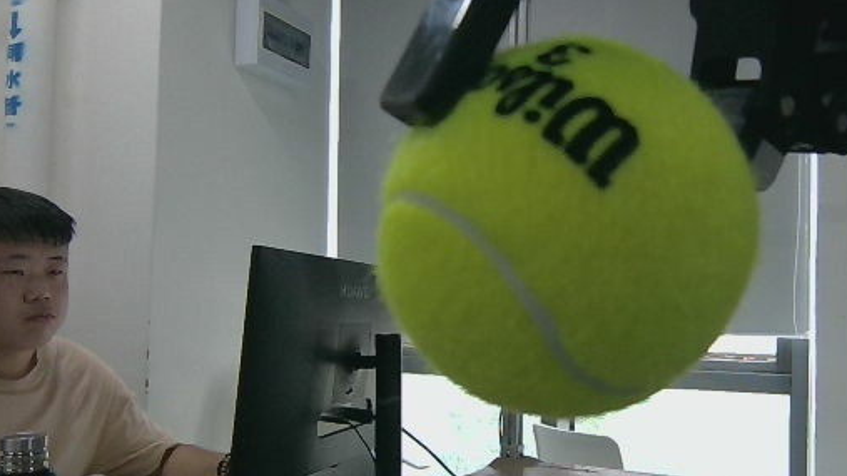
1. Jaw opening for the ball seen at (567, 238) in centimetres?
6.8 cm
